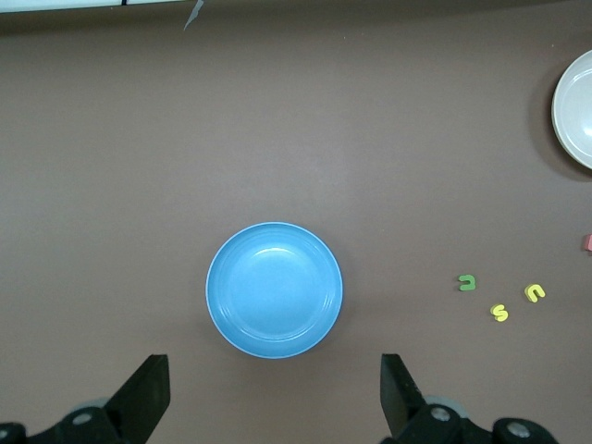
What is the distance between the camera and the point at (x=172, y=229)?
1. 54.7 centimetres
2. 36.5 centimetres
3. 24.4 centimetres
1

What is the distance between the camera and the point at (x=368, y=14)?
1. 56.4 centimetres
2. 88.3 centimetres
1

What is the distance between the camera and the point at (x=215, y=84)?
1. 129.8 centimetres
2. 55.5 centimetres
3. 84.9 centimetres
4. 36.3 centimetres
2

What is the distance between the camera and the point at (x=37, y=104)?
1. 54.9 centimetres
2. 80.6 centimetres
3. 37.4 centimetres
1

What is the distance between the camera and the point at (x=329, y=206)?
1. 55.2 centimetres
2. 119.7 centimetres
1

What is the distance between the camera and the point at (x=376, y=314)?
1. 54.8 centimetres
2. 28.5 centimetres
1

